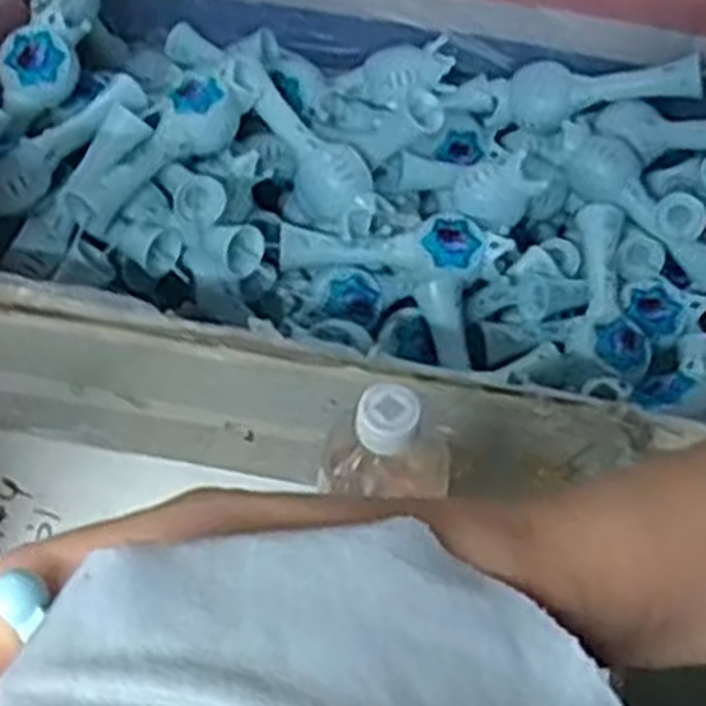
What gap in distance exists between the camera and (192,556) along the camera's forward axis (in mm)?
190

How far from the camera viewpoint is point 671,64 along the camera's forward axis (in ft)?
3.949

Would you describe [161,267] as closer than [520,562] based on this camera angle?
No

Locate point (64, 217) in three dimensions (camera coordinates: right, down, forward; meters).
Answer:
(-0.285, -0.133, 1.066)

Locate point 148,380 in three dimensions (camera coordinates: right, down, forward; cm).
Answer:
(-13.8, 1.9, 72.9)

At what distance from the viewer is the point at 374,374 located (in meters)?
0.742

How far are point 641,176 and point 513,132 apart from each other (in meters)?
0.159

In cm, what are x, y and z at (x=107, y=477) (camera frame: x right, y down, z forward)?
(-15.6, 7.9, 68.5)

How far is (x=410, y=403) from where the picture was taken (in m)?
0.510

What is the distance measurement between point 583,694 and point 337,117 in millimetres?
1107

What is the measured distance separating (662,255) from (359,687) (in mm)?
1022

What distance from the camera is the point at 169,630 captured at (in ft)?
0.599

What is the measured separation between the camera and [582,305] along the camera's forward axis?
114.1cm

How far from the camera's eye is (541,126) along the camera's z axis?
1.257 metres

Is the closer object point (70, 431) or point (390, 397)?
point (390, 397)

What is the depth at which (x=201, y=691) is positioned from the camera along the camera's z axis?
0.177 meters

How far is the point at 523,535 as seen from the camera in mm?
227

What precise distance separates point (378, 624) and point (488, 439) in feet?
1.716

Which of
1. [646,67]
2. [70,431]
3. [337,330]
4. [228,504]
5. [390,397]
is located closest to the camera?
[228,504]

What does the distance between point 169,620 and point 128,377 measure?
561 millimetres

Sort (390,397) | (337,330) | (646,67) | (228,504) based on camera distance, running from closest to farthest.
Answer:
(228,504) → (390,397) → (337,330) → (646,67)

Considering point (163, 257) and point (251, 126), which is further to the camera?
point (251, 126)

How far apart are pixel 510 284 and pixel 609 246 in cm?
10.7
